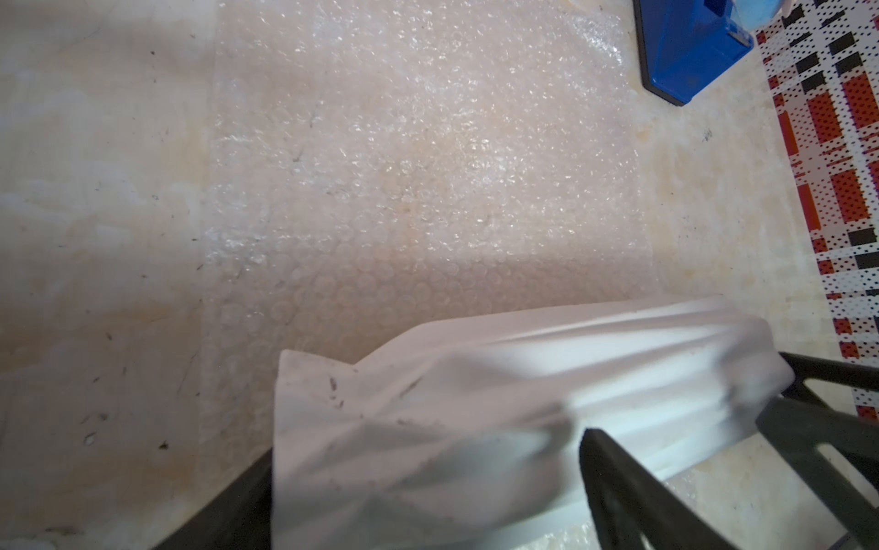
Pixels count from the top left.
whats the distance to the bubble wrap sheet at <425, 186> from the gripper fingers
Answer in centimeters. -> 13.0 cm
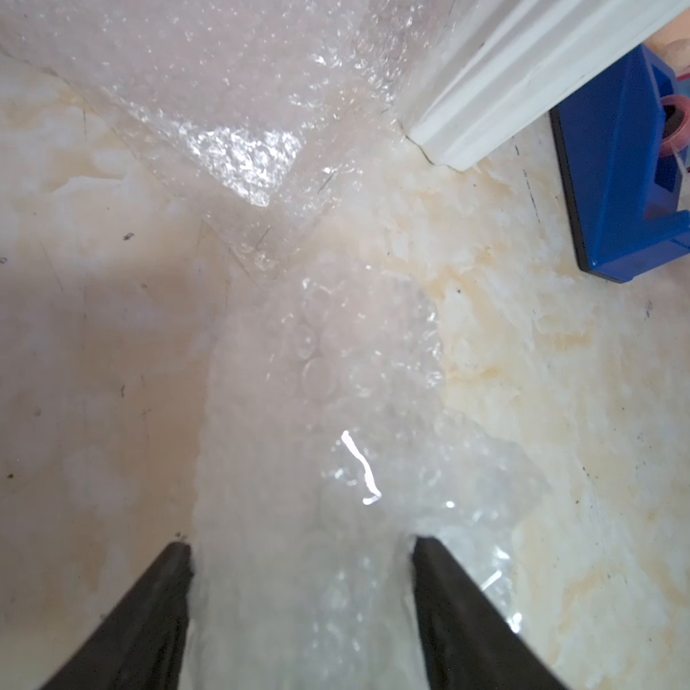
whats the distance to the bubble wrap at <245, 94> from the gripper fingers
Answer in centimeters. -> 15.7 cm
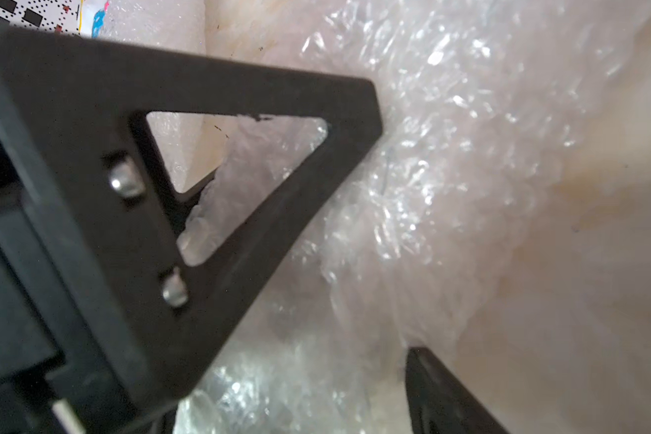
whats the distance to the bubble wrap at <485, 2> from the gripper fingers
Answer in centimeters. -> 10.8 cm
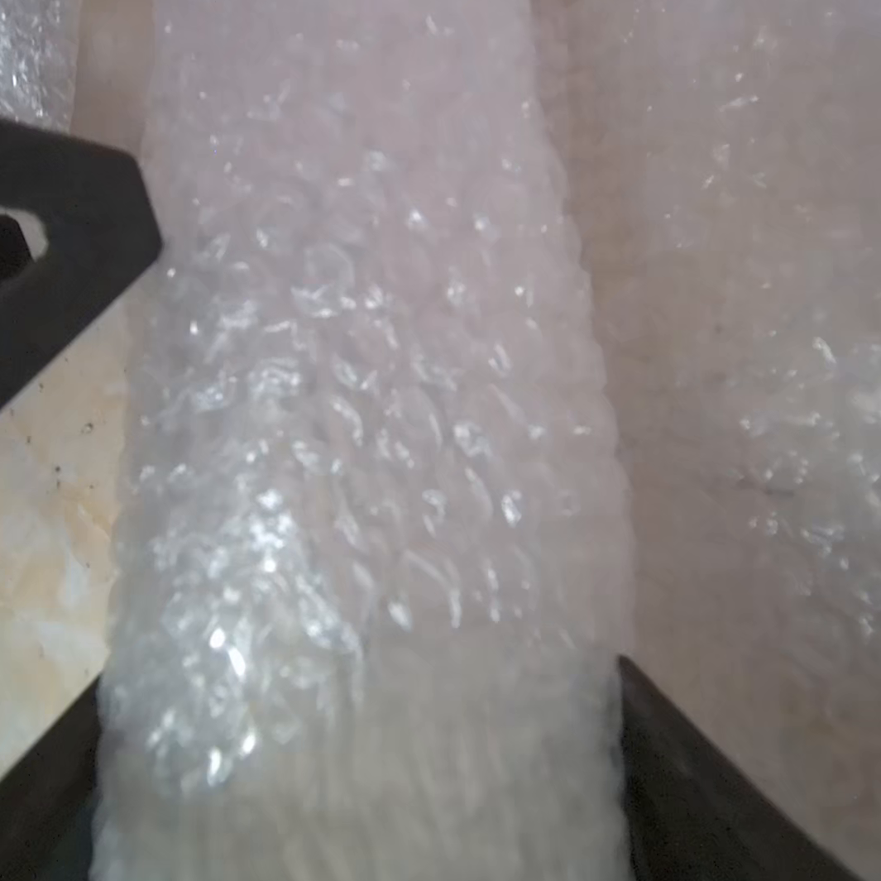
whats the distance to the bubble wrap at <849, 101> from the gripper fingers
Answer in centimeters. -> 15.7 cm
